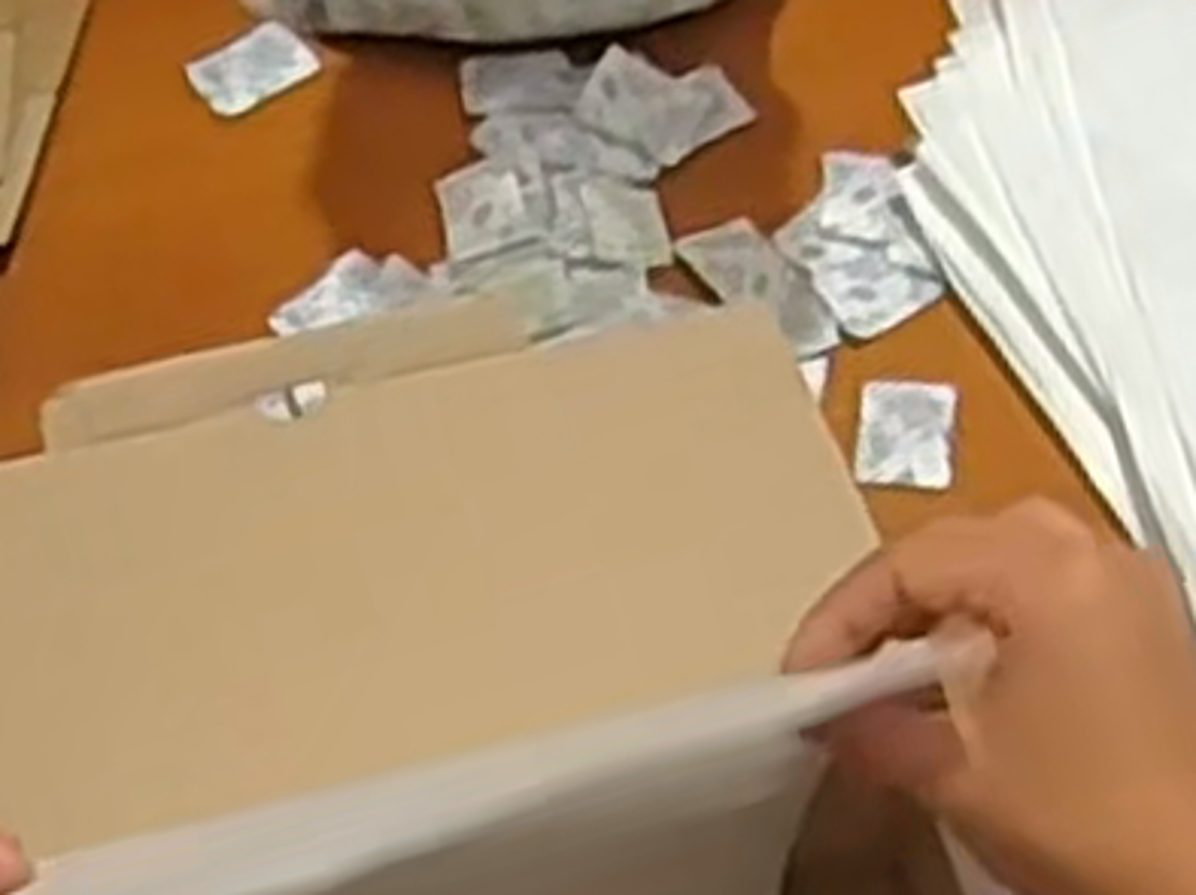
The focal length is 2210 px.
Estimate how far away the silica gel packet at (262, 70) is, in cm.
79.3
